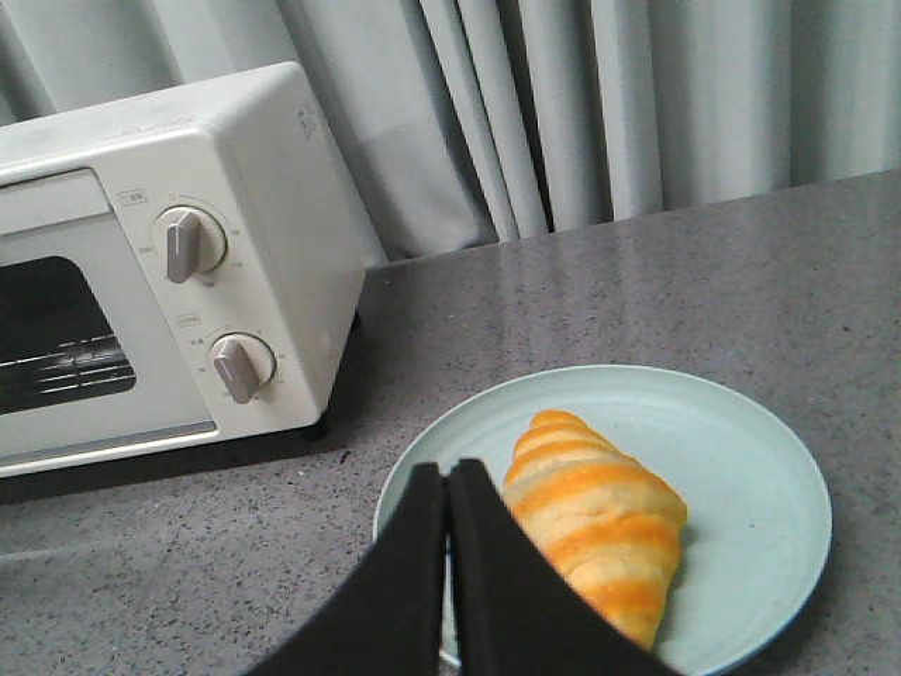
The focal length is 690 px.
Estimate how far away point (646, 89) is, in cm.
59.9
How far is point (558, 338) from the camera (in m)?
0.487
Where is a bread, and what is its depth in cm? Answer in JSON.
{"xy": [601, 517], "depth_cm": 27.4}
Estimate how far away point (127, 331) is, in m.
0.388
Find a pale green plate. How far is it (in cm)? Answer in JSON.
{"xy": [752, 486], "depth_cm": 32.2}
